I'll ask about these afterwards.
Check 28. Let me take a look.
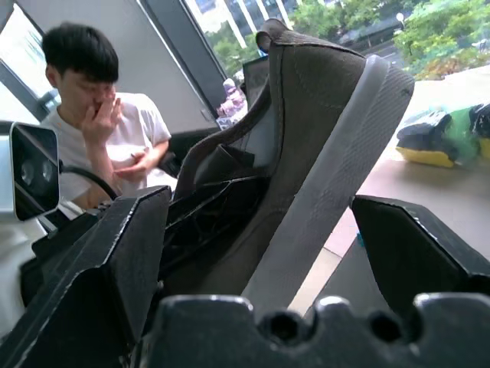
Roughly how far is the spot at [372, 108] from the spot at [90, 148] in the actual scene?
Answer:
About 83.1 centimeters apart.
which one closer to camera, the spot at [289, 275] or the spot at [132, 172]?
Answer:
The spot at [289, 275], it seems.
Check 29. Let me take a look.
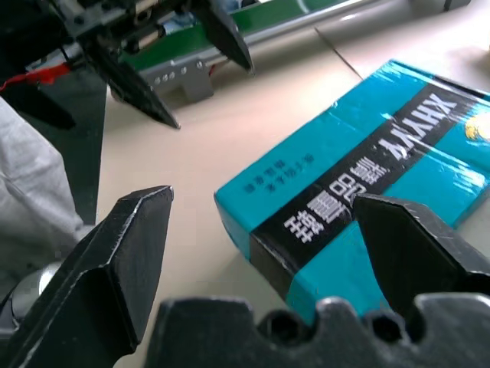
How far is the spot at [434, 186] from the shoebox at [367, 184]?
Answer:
~4.2 centimeters
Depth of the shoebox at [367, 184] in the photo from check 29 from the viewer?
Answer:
That's 21.0 centimeters.
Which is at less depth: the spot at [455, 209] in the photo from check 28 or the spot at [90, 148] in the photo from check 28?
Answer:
The spot at [455, 209] in the photo from check 28 sits closer.
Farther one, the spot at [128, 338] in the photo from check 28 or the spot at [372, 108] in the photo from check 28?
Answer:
I'd go with the spot at [372, 108] in the photo from check 28.
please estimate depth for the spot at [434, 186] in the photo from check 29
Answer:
About 20.1 centimeters.
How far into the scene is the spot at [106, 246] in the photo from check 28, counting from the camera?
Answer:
Roughly 6.1 centimeters from the viewpoint.
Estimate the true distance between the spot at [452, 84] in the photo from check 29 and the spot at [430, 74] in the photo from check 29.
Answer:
The distance is about 2.1 centimeters.
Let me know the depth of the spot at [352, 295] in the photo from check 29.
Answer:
The depth is 16.8 centimeters.
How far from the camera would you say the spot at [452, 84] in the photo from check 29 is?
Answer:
It's roughly 25.4 centimeters from the lens.
